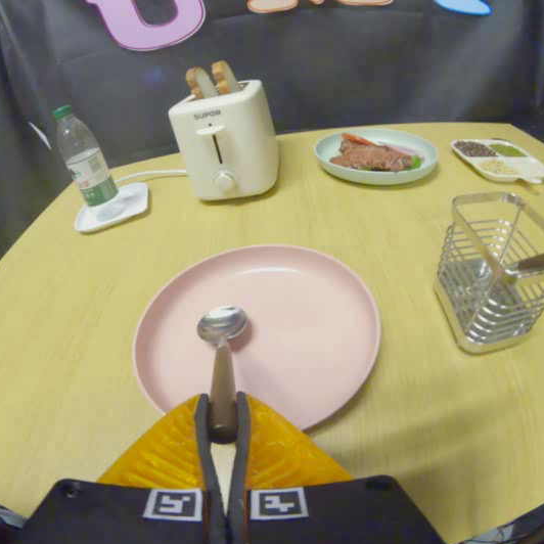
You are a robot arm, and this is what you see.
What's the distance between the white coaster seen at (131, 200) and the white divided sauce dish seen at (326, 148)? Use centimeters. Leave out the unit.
37.2

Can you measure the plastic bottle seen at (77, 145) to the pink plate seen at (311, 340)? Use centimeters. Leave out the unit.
48.0

